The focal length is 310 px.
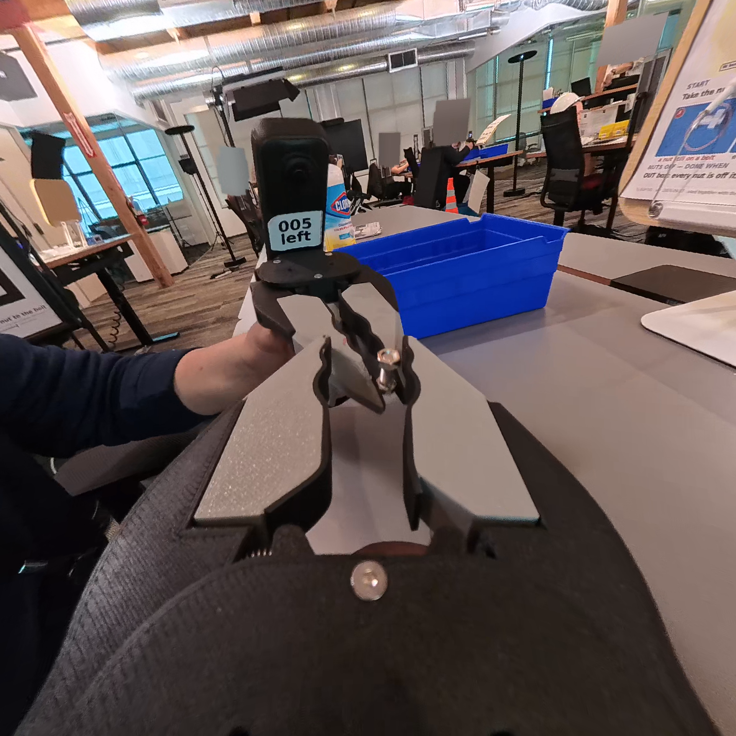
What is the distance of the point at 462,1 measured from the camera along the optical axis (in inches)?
187.94

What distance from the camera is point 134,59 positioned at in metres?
4.17

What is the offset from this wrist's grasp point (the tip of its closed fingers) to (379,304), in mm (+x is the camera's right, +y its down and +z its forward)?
(8, -26, 42)

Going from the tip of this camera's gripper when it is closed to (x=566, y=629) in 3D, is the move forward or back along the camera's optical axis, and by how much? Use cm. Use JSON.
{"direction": "back", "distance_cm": 10.8}

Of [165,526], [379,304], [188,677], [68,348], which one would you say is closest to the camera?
[188,677]

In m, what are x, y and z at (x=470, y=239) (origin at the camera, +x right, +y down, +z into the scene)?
(0.185, -0.232, 0.556)

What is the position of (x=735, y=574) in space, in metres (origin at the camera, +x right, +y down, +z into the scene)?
(0.190, 0.107, 0.160)

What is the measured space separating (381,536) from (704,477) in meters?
0.22

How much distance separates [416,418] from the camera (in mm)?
87

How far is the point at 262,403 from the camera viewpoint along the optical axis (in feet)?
0.30

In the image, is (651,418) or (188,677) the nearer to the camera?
(188,677)

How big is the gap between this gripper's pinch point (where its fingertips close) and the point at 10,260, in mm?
874

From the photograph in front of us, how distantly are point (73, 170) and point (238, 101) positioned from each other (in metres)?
5.88

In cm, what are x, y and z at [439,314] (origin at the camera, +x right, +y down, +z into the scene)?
(9.3, -7.0, 40.6)

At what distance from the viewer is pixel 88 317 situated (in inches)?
155.16

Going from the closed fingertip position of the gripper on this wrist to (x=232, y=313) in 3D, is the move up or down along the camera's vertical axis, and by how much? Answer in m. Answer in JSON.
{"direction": "up", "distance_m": 0.535}

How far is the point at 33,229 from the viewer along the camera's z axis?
12.779 feet

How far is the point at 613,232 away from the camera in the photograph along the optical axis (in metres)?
2.89

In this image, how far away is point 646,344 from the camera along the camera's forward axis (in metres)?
0.33

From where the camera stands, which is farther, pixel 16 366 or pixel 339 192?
pixel 339 192

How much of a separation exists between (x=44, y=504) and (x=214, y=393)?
0.17 metres

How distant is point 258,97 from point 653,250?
155.3cm

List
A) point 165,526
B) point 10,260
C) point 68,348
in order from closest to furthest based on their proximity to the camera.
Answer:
point 165,526 < point 10,260 < point 68,348

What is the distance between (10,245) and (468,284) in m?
0.88

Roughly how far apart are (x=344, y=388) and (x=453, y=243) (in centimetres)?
49.6

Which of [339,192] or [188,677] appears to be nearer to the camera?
[188,677]

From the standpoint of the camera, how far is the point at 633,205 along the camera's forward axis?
0.32 meters
